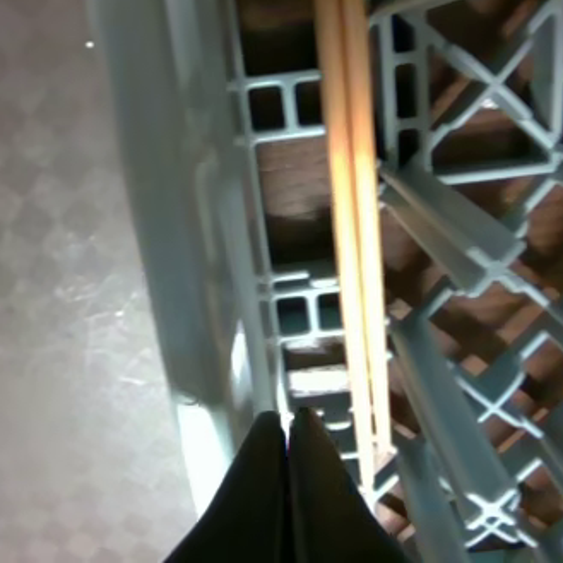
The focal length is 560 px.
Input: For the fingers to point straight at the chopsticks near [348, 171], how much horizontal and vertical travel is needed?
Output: 2.1 cm to the right, 2.5 cm up
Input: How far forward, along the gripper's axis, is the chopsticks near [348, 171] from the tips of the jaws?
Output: 8.6 cm
